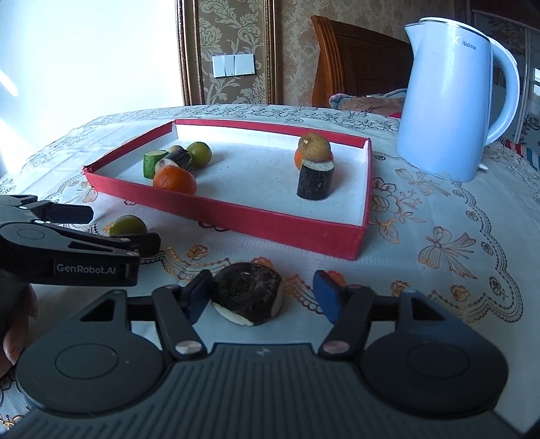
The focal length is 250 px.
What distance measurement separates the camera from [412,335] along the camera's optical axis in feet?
0.177

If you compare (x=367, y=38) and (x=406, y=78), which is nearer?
(x=367, y=38)

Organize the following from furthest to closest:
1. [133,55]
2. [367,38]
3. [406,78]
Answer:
[406,78], [367,38], [133,55]

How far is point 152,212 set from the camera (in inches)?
9.25

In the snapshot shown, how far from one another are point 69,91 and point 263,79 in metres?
0.805

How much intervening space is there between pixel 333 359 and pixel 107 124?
2.398ft

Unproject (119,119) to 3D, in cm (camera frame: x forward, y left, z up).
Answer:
(60.4, 41.0, 26.9)

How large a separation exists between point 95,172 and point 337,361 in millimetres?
335

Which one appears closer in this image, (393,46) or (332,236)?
(332,236)

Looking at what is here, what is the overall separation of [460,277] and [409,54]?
5.785 feet

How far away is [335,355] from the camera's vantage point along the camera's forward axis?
0.174 feet

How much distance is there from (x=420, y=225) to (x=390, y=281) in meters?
0.084

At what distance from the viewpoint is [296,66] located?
1.034 m

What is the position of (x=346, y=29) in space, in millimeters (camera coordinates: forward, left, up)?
(969, -424, 930)

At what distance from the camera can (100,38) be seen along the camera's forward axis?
0.612 metres

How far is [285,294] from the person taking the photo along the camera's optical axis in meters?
0.159

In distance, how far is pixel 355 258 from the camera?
176 millimetres

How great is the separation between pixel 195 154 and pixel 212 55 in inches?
29.26

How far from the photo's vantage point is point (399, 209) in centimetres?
22.7

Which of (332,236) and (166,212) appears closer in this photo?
(332,236)

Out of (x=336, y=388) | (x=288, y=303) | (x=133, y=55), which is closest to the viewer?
(x=336, y=388)

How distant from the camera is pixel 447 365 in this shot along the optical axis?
4.0cm

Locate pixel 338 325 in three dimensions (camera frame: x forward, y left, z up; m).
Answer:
(0.066, -0.022, -0.032)
